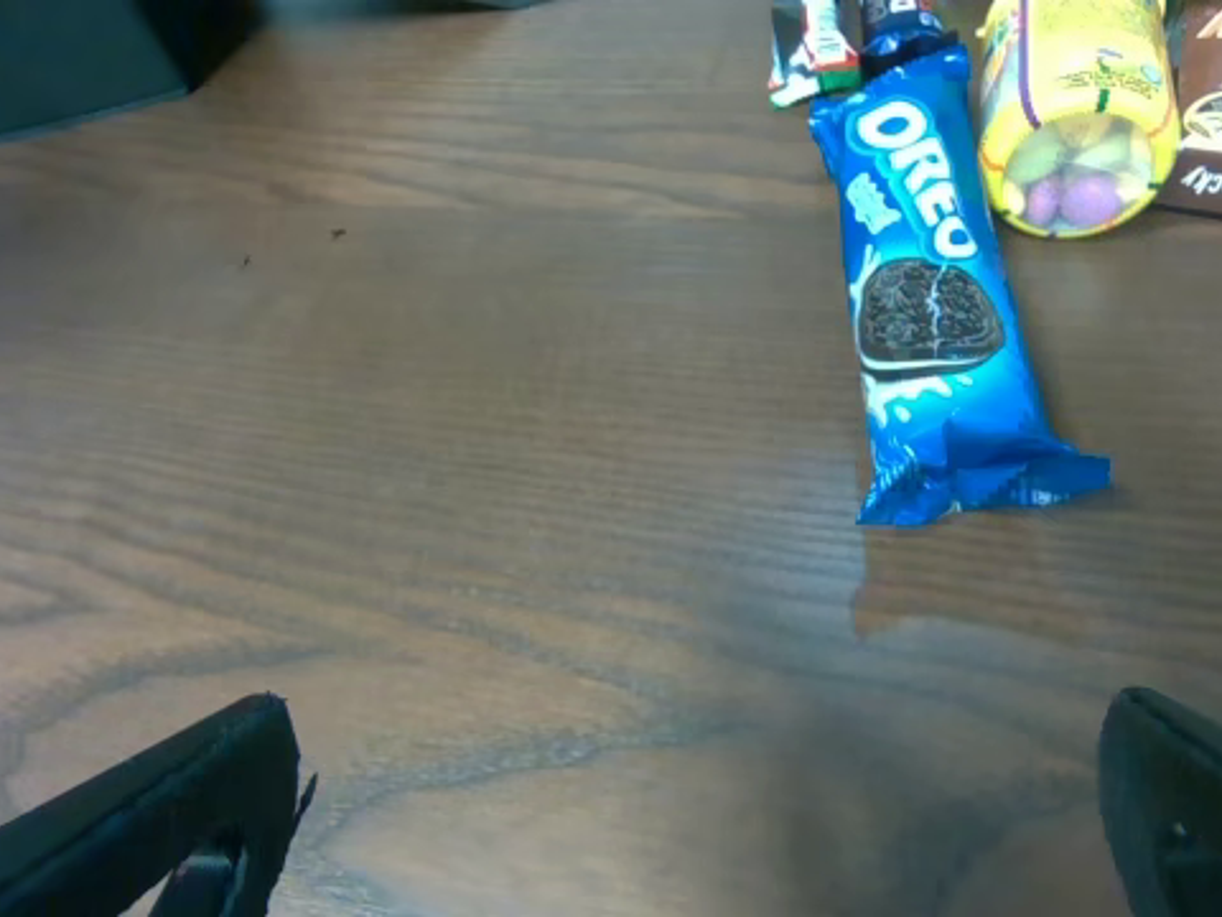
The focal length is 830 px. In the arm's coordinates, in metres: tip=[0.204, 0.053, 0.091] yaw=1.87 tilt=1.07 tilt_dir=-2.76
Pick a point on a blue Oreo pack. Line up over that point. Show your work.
Blue Oreo pack: at (973, 454)
Going straight down, the gripper lands at: (752, 897)
Error right in the picture ≈ 0.058 m
Error up in the picture ≈ 0.089 m
Picture right, in the arm's axes = (cos(yaw), sin(yaw)) = (cos(1.87), sin(1.87)) = (-0.295, 0.956)
Picture up, in the arm's axes = (-sin(yaw), cos(yaw)) = (-0.956, -0.295)
Move = error right · picture right + error up · picture up = 0.058 · (-0.295, 0.956) + 0.089 · (-0.956, -0.295) = (-0.102, 0.029) m
New position = tip + move = (0.204, 0.053) + (-0.102, 0.029) = (0.102, 0.082) m
Length of the move = √((-0.102)² + 0.029²) = 0.106 m
Lined up already (within 0.02 m)? 0.106 ≥ 0.02, so no
